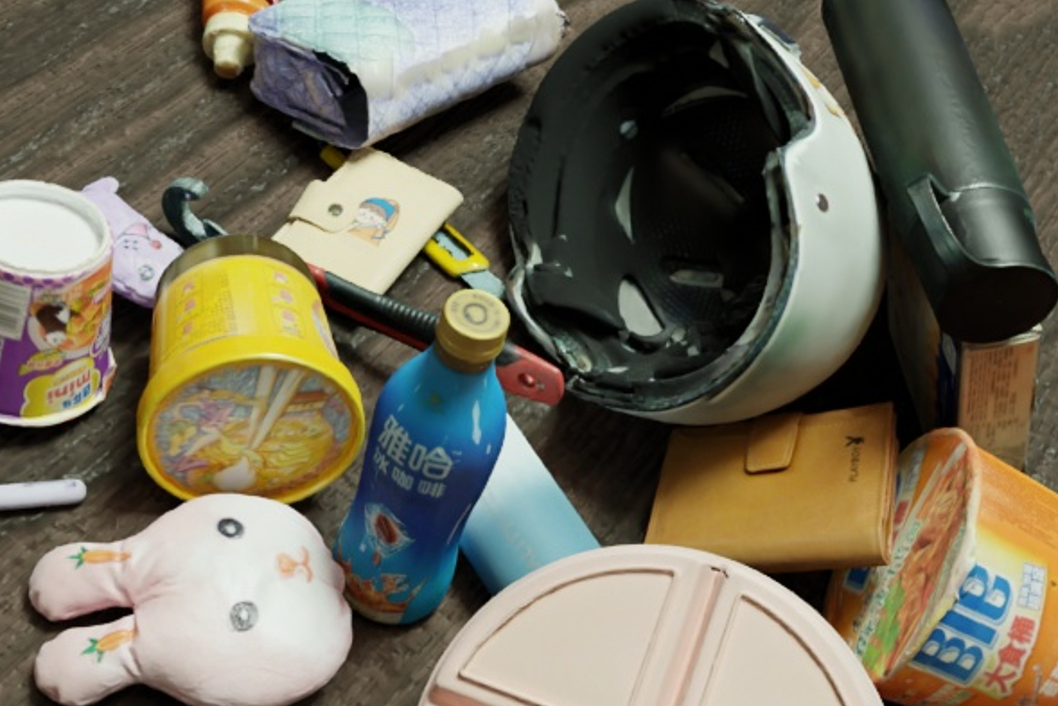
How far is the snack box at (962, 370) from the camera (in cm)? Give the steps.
Opposite edges: (888, 222), (1023, 469)
Actual span ≈ 16.4 cm
Apparent span = √((1023 − 888)² + (469 − 222)²) = 281 px
Focal length ≈ 1650 px
Distance = focal length × actual span ÷ apparent span = 1650 × 16.4 ÷ 281 = 96.3 cm
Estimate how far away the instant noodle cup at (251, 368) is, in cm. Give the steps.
Opposite edges: (251, 236), (251, 495)
Actual span ≈ 14.1 cm
Apparent span = 495 − 236 = 259 px
Distance = focal length × actual span ÷ apparent span = 1650 × 14.1 ÷ 259 = 89.8 cm
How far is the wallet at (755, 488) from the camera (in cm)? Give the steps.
Opposite edges: (653, 503), (896, 483)
Actual span ≈ 13.3 cm
Apparent span = √((896 − 653)² + (503 − 483)²) = 244 px
Distance = focal length × actual span ÷ apparent span = 1650 × 13.3 ÷ 244 = 89.9 cm
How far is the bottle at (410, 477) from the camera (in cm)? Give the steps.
Opposite edges: (483, 295), (374, 622)
Actual span ≈ 16.8 cm
Apparent span = √((483 − 374)² + (622 − 295)²) = 345 px
Distance = focal length × actual span ÷ apparent span = 1650 × 16.8 ÷ 345 = 80.3 cm
